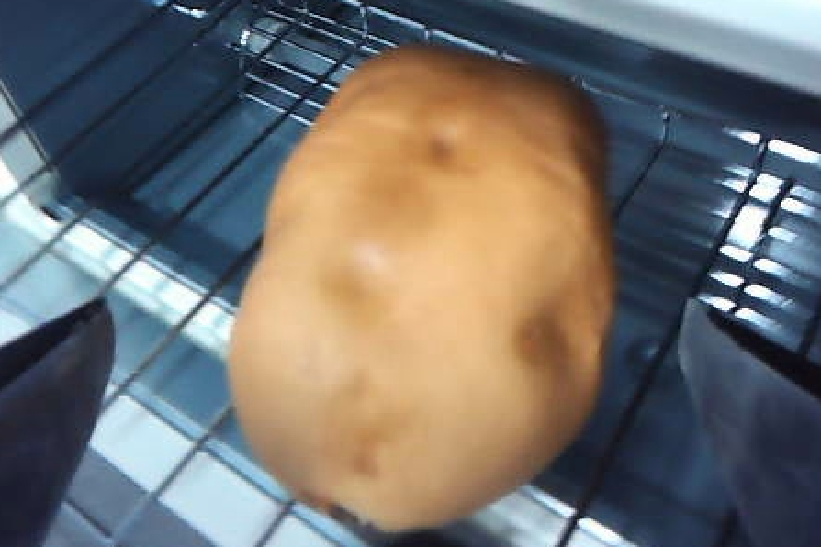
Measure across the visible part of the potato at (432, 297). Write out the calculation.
Physical span ~ 7.9 cm
Edges: (368, 522), (499, 64)
Apparent span = sqrt((499 - 368)**2 + (522 - 64)**2) = 476 px
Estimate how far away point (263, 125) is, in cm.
28.9
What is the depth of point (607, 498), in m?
0.184
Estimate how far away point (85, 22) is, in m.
0.249
